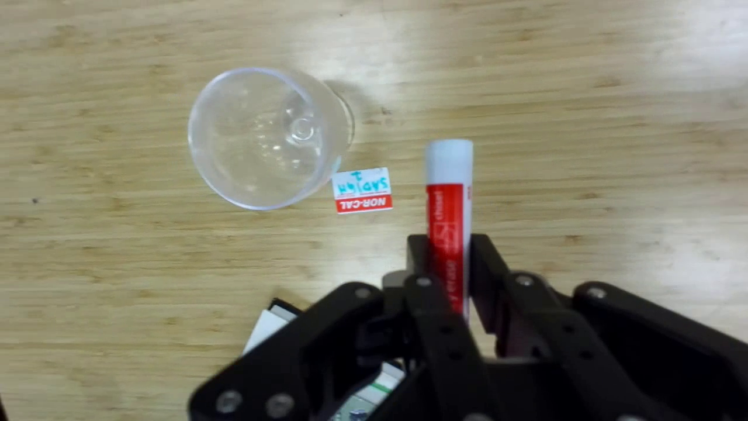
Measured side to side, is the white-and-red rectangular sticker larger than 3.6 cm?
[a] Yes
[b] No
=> a
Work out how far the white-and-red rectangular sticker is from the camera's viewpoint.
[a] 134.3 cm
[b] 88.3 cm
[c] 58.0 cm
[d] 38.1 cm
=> d
